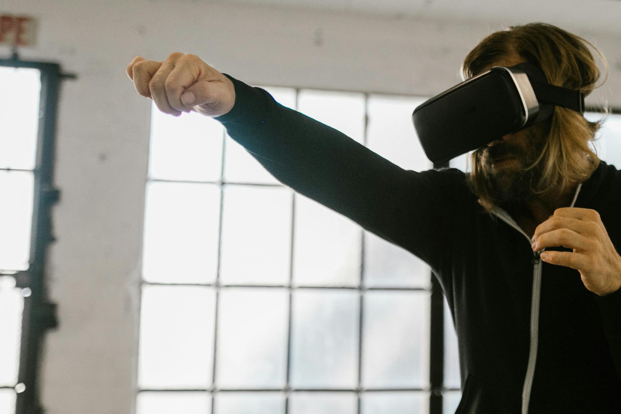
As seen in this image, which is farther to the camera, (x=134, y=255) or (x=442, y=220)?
(x=134, y=255)

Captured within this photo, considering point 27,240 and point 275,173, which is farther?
point 27,240

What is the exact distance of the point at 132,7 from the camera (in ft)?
15.9

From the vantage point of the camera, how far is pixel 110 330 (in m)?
4.68

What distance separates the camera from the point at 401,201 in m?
1.47

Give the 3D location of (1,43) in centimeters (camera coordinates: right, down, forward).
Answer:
(-159, -86, 474)

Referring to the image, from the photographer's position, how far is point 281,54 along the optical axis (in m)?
4.90

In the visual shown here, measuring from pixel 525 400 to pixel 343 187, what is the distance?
0.45 meters

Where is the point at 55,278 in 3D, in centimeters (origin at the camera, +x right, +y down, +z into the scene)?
(-129, 37, 468)

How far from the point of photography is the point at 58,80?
15.6 feet

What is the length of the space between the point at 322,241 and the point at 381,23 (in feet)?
4.32

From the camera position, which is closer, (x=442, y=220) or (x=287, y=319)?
(x=442, y=220)

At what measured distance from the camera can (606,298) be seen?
1082mm

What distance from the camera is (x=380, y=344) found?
4.91m

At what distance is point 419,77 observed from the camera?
4.96m

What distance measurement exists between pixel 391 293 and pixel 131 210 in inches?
59.0

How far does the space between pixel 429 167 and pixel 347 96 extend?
703 mm

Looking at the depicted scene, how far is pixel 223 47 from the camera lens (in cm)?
487

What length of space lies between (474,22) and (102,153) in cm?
222

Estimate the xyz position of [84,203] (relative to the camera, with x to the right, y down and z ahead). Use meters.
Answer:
(-1.17, -0.02, 4.73)

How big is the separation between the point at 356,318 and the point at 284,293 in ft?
1.42
